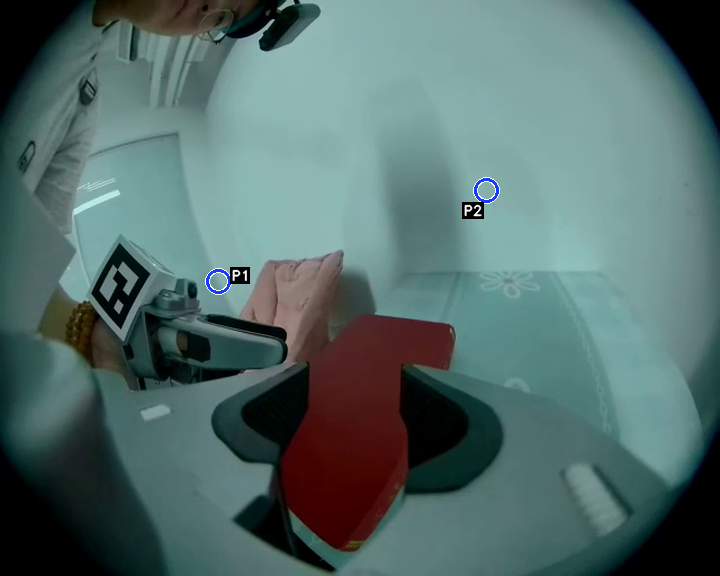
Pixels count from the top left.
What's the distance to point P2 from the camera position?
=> about 33.2 cm
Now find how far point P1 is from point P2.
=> about 197.2 cm
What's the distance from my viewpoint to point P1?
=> about 137.1 cm
